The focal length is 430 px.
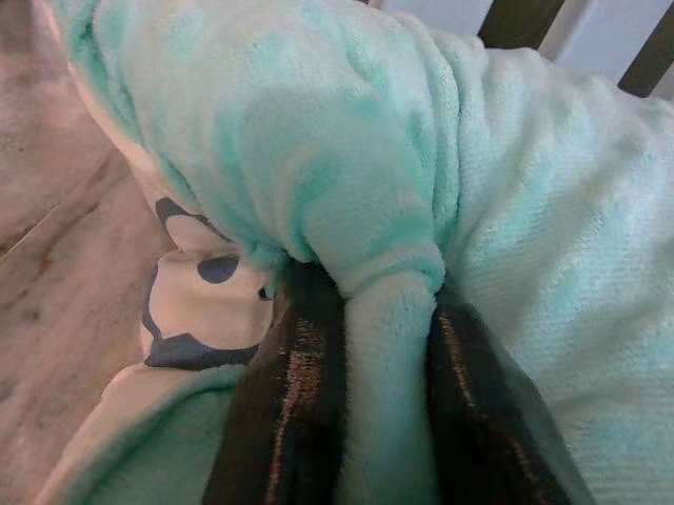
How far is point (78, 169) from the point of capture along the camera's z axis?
1.708ft

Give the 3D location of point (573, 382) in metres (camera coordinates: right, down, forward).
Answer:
(0.041, 0.023, 0.075)

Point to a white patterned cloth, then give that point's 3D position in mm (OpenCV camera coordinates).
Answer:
[201, 305], at (-37, 13, 111)

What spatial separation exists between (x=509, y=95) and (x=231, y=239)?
7.7 cm

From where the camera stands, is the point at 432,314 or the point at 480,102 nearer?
the point at 432,314

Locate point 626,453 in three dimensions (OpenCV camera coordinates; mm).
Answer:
(43, 30, 65)

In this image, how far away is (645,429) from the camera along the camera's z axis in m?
0.066

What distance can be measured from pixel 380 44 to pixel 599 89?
6.1 cm

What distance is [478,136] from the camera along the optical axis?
0.100m

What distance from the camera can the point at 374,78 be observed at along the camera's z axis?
3.64 inches

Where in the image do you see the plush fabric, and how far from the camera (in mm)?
[390,347], 64 mm

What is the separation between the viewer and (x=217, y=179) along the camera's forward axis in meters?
0.085

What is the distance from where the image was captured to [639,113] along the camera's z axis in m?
0.110

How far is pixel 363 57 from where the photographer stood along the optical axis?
9.3 centimetres

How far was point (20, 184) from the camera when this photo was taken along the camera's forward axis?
47.6cm

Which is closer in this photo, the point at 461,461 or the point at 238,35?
the point at 461,461

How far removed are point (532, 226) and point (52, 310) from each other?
17.64 inches

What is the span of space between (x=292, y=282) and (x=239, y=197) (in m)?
0.021

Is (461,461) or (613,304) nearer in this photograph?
(461,461)
